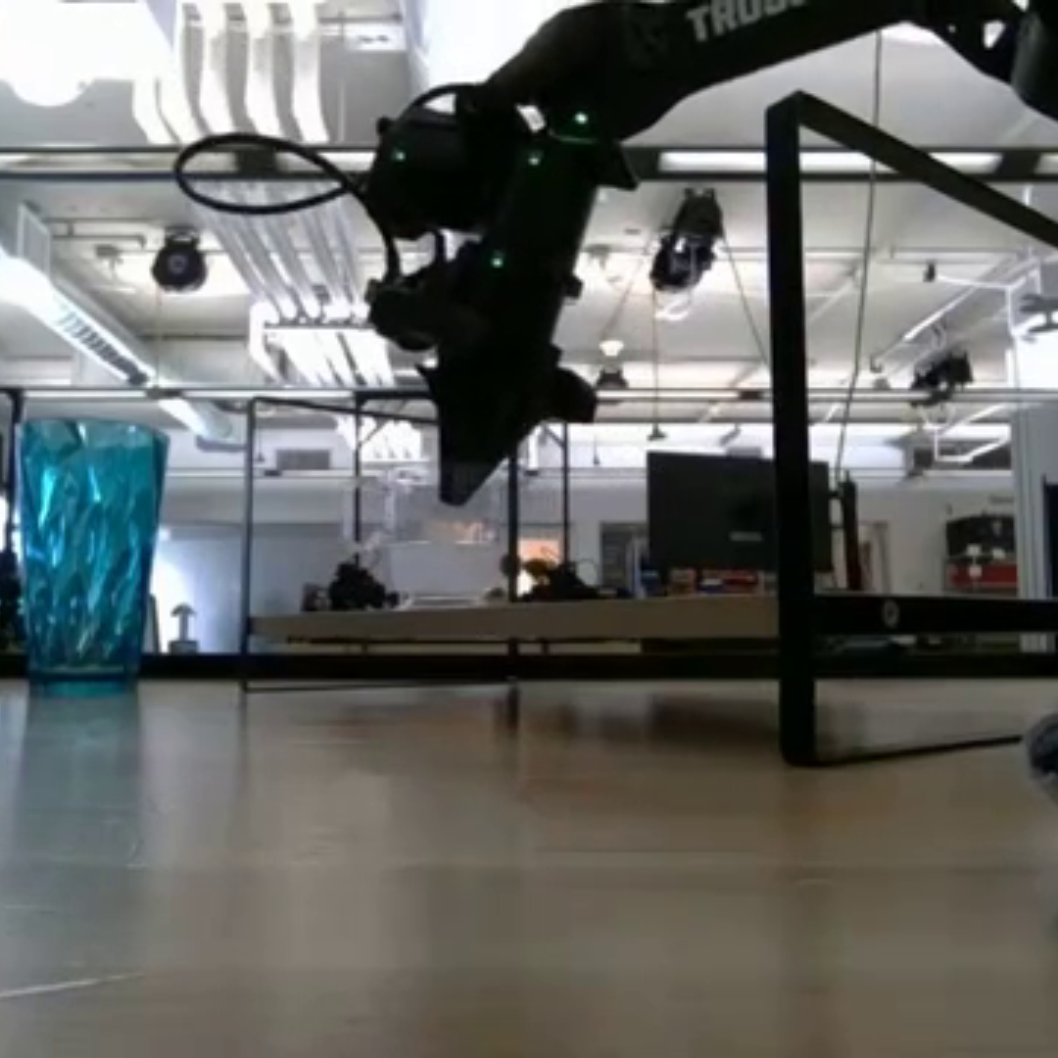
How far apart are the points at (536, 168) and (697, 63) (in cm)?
10.3
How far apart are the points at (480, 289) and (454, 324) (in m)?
0.078
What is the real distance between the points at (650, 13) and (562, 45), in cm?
5.2
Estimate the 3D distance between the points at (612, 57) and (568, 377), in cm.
17.8
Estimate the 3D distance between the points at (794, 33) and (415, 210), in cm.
22.5
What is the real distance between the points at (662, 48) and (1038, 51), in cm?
18.0
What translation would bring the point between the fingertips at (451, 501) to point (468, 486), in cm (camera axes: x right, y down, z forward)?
1.0, -0.8, -0.4
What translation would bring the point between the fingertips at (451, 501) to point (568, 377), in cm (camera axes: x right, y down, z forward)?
7.2, -7.7, 3.4
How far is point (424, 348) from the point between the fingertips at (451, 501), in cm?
11.1
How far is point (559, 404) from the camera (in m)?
0.628
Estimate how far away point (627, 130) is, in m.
0.561
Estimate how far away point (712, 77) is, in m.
0.533
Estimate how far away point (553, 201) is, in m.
0.527
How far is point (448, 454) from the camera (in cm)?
55.0
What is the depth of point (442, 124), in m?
0.574
